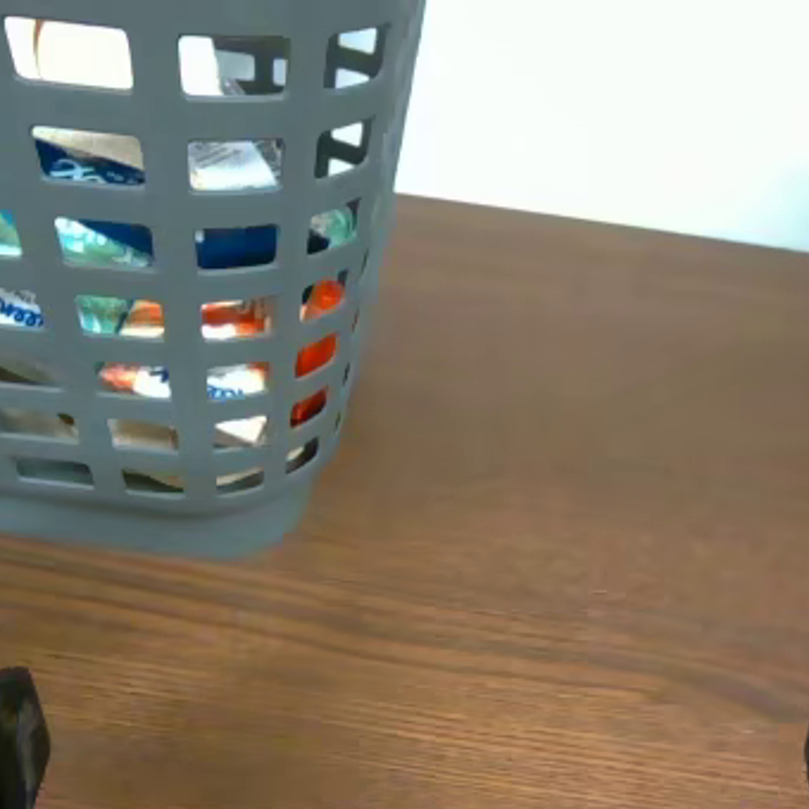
the large dark grey plastic basket at (205,522) offset from fingertips along pointing direction: 6.9 in
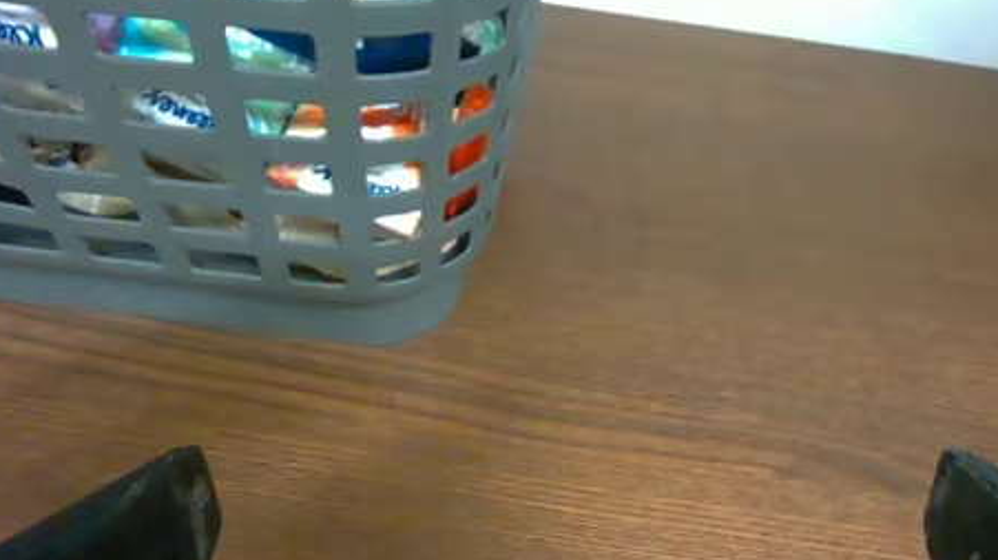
the large dark grey plastic basket at (370,310) offset from fingertips along pointing direction: 6.9 in
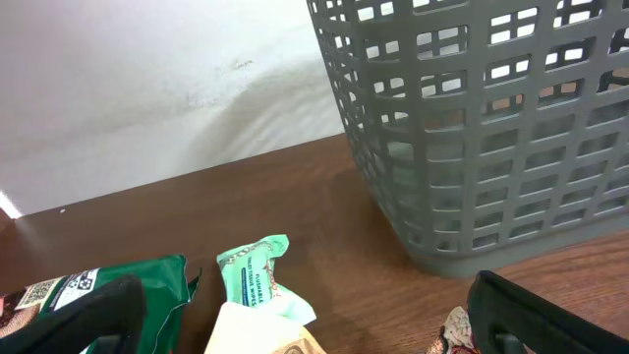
the mint green wipes packet at (248,262) offset from fingertips along pointing direction: 6.6 in
